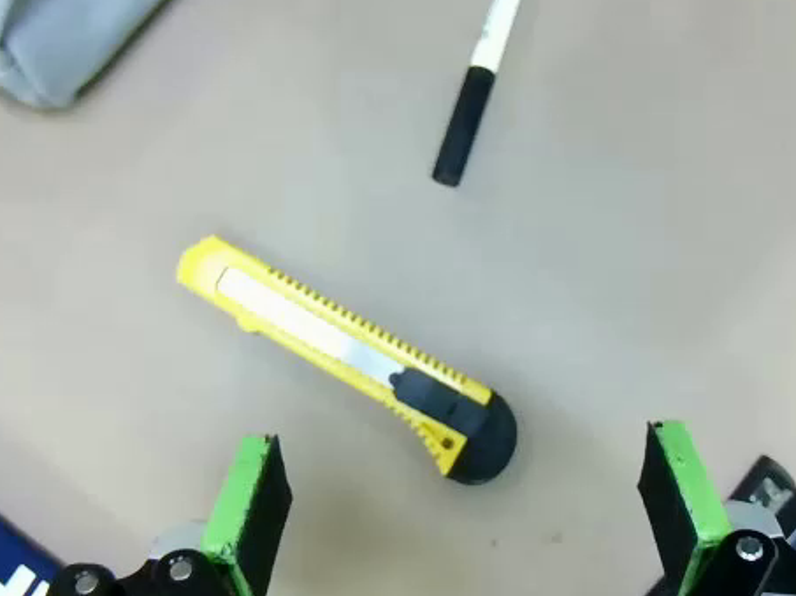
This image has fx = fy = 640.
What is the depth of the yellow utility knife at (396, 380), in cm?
24.8
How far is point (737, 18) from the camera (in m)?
0.282
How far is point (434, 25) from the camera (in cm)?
26.2
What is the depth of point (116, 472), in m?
0.229
